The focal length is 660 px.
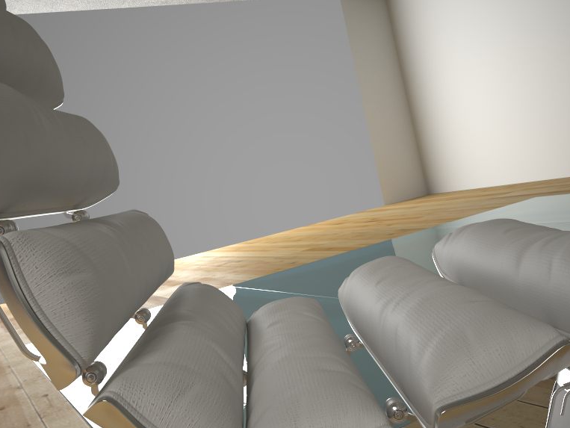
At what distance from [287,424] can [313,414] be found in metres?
0.02

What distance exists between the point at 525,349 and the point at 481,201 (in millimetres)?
5219

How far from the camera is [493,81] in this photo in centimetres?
655

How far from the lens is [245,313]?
111 inches

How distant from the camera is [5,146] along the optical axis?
0.54m

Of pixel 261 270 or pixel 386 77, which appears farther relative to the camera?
pixel 386 77

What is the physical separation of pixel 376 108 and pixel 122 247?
7.09m

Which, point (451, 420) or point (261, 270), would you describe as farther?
point (261, 270)

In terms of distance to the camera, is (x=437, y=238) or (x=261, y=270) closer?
(x=437, y=238)

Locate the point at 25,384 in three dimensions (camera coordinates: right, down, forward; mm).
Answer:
(-918, 601, 2400)

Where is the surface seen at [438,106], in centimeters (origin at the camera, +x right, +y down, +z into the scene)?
(172, -120, 731)

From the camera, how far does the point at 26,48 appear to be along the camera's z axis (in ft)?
2.72

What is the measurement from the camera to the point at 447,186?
7.47 metres

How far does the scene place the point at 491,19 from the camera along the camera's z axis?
21.0ft

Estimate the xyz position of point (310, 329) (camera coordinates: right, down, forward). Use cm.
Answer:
(3, 13, 78)

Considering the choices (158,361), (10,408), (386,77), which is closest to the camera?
(158,361)

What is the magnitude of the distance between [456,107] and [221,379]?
6.89 m

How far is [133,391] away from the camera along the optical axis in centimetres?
51

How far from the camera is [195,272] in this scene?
15.9 feet

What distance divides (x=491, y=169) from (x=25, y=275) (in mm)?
6782

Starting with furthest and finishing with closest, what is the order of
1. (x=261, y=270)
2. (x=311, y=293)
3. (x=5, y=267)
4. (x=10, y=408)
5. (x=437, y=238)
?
1. (x=261, y=270)
2. (x=437, y=238)
3. (x=311, y=293)
4. (x=10, y=408)
5. (x=5, y=267)

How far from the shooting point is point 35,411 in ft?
6.60

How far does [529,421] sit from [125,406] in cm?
93
